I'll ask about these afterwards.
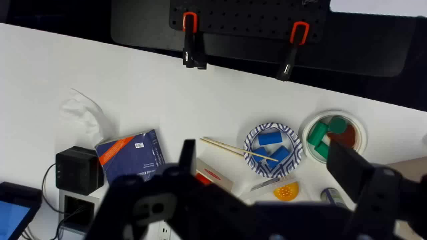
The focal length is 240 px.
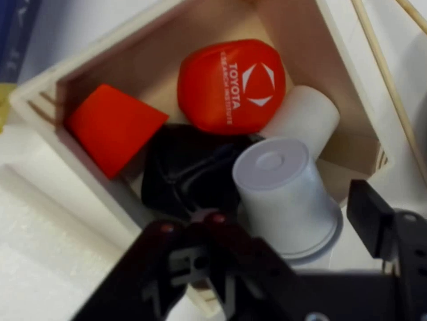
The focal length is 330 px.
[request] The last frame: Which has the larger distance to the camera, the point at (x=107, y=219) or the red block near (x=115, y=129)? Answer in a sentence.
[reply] The point at (x=107, y=219), it's more distant.
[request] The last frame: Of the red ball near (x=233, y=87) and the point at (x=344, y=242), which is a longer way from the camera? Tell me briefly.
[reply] The point at (x=344, y=242), I'd say.
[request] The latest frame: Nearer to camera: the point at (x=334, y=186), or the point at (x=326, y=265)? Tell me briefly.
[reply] Closer: the point at (x=334, y=186)
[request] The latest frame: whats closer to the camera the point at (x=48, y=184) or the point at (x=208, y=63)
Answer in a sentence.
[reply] The point at (x=208, y=63) is closer to the camera.
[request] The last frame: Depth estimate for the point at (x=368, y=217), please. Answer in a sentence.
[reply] The point at (x=368, y=217) sits about 14 centimetres away.
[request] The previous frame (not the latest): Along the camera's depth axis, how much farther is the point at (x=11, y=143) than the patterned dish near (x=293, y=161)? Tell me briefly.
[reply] By about 21 centimetres.
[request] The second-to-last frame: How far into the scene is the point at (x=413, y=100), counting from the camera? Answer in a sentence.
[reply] It's 105 centimetres away.
